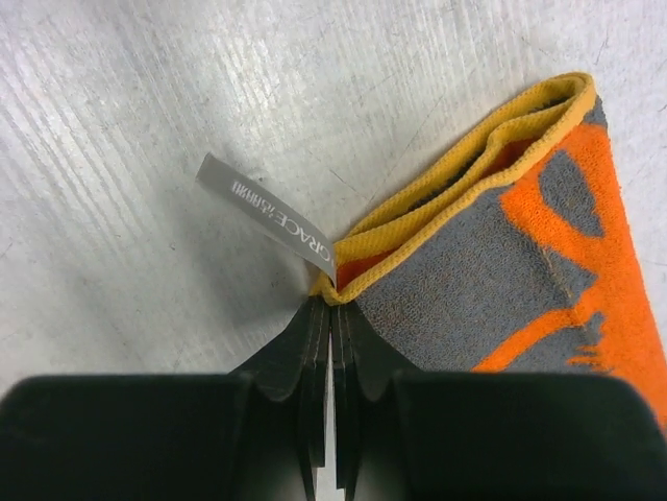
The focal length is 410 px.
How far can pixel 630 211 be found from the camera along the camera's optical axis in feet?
0.630

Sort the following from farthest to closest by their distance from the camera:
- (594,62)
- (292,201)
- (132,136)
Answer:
(594,62) > (292,201) > (132,136)

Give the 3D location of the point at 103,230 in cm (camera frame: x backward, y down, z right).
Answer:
(-12.4, -0.6, -6.9)

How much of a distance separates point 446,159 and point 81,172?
118 millimetres

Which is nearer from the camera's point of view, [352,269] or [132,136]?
[132,136]

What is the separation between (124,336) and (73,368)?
19mm

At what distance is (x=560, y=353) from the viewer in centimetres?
18.3

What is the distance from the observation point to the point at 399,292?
15.1cm

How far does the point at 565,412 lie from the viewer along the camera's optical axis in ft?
0.101

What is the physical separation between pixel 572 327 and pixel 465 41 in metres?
0.127

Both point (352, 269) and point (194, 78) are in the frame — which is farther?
point (352, 269)

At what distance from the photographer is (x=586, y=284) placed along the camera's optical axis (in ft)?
0.556

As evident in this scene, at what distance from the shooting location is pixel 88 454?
2.9 centimetres

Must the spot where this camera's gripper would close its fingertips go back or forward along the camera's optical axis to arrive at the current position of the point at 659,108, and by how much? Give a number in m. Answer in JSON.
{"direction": "forward", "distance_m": 0.029}

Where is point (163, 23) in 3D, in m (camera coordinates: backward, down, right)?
(-0.112, -0.062, -0.046)

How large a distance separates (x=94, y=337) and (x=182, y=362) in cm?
3.0

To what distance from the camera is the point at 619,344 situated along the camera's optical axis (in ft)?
0.610

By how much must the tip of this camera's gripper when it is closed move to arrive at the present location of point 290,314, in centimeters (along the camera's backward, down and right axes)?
(-0.3, 0.6, -1.2)

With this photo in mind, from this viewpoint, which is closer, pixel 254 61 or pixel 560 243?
pixel 254 61

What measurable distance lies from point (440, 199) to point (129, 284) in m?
0.108

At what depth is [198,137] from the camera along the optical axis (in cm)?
12.4

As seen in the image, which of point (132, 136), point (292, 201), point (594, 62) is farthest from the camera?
point (594, 62)

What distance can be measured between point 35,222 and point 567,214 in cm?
17.9

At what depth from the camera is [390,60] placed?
0.135 meters

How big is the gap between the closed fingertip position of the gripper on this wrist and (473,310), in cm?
6.2

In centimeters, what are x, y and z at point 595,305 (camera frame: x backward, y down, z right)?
(-17.4, 2.4, 11.4)

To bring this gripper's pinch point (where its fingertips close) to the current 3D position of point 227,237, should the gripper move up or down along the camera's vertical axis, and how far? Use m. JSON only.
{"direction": "up", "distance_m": 0.023}
